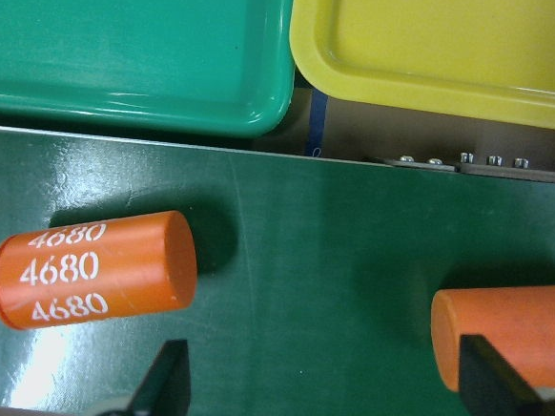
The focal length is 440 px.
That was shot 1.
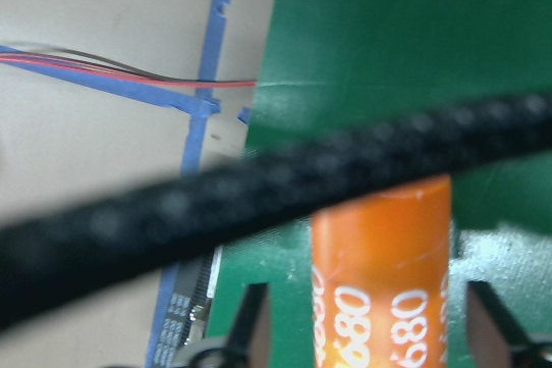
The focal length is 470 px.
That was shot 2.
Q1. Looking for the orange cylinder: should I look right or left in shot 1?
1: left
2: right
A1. 1

